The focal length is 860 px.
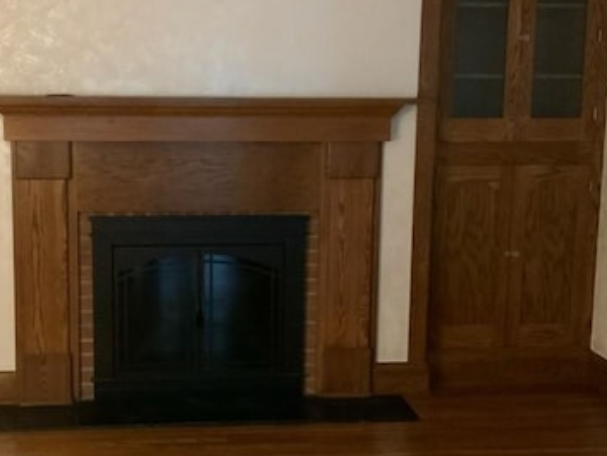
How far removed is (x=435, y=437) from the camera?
340 cm

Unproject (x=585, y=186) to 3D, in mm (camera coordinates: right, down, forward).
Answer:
(1255, -186, 3974)

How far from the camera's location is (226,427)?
338 centimetres

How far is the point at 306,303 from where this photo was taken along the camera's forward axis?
3709mm

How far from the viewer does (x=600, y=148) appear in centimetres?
394

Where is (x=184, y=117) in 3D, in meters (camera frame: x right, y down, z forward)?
(-0.48, -0.44, 3.41)

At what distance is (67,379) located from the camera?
354 centimetres

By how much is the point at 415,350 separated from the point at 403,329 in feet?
0.35

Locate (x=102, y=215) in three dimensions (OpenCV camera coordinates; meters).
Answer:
(-0.83, -0.05, 3.49)

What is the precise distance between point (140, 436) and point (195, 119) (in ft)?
4.13

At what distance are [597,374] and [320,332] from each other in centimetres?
129

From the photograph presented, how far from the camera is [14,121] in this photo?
3.29 m

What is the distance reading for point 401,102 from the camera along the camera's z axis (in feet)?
11.5

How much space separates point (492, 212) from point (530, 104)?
19.8 inches

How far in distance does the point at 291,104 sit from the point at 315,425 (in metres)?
1.28

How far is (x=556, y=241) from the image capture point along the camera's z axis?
13.1 feet

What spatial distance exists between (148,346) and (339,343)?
0.81 meters

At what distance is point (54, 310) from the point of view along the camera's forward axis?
11.5 ft
